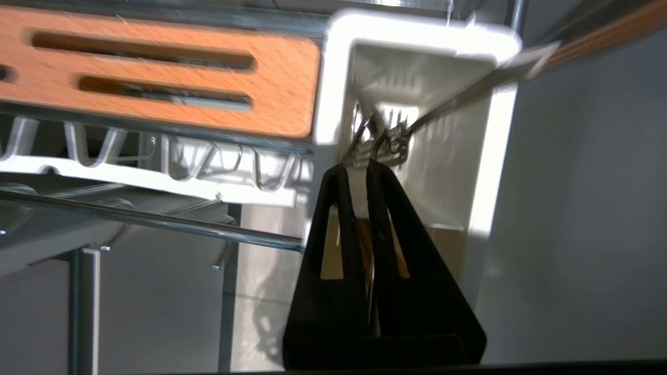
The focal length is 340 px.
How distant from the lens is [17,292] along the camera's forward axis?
0.934 ft

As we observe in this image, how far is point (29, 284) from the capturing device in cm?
29.5

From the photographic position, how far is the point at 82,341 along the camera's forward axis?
0.352 m

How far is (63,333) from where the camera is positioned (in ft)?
1.086

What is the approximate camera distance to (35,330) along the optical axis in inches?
11.91

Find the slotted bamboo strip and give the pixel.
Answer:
(156, 78)

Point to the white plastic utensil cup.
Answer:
(495, 156)

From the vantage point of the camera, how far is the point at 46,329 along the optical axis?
0.313m
